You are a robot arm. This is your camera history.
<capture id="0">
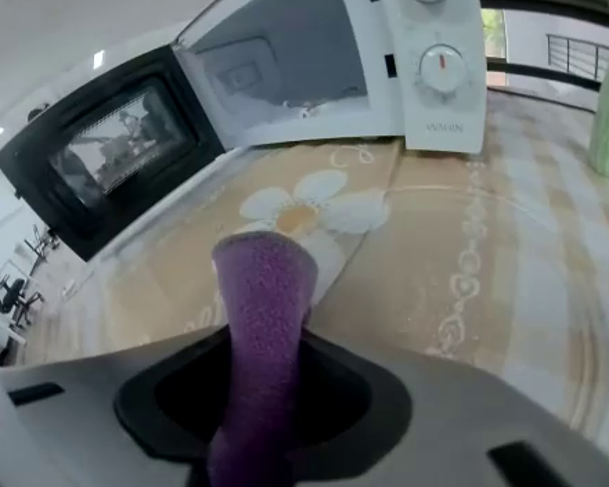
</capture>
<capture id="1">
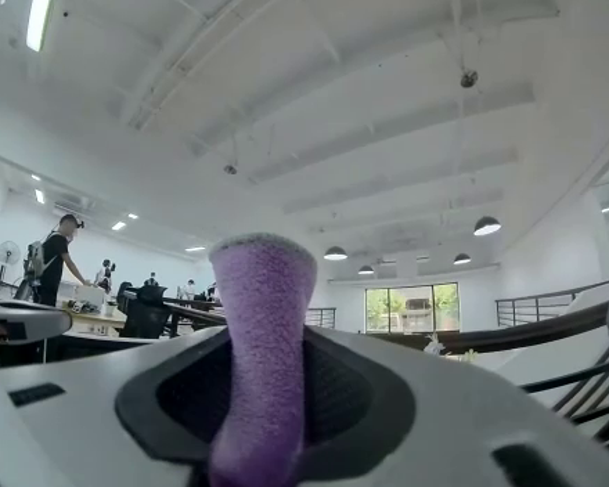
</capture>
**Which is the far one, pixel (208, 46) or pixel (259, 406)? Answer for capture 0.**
Pixel (208, 46).

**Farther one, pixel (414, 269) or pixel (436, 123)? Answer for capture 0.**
Pixel (436, 123).

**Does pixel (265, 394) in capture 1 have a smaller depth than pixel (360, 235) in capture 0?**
Yes.

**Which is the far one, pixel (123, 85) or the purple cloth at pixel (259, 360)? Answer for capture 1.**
Pixel (123, 85).

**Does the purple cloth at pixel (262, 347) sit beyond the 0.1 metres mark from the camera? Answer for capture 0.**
No.

